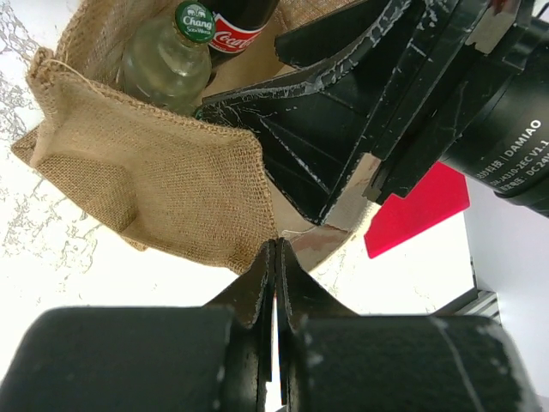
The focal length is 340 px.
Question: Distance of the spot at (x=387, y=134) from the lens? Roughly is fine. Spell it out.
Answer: four inches

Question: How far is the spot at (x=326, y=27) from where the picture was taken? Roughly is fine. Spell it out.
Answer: seven inches

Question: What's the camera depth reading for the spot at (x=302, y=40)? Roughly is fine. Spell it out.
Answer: seven inches

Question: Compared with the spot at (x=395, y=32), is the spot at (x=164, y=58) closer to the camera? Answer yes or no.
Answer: no

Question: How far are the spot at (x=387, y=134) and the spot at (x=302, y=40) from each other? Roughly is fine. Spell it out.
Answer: four inches

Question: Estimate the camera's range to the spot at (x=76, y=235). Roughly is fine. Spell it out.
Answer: twelve inches

